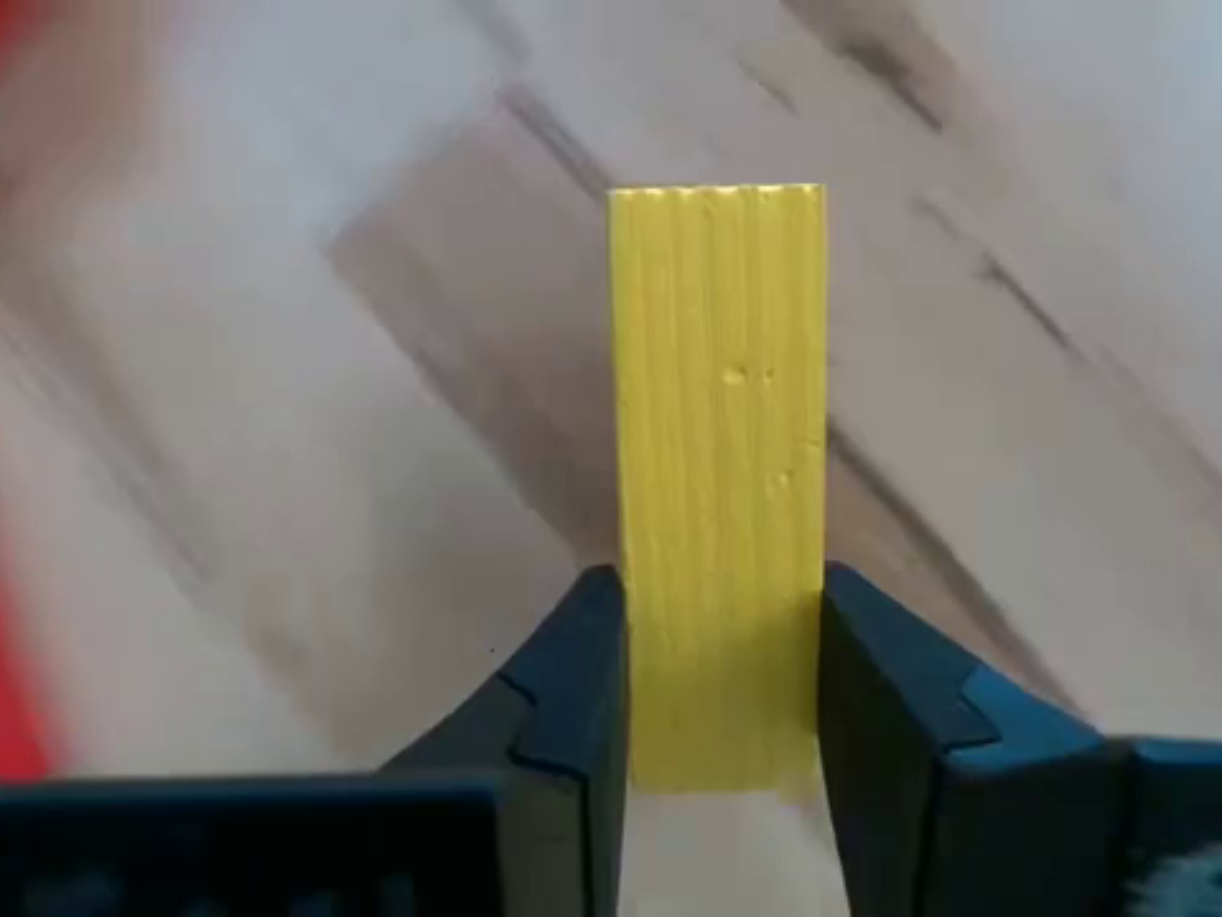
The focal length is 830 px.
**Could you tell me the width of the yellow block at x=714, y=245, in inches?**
I'd put it at 0.9 in.

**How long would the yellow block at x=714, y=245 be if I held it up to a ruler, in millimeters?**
That's around 66 mm.

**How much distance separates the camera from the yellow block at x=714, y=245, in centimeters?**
It's 8.8 cm away.

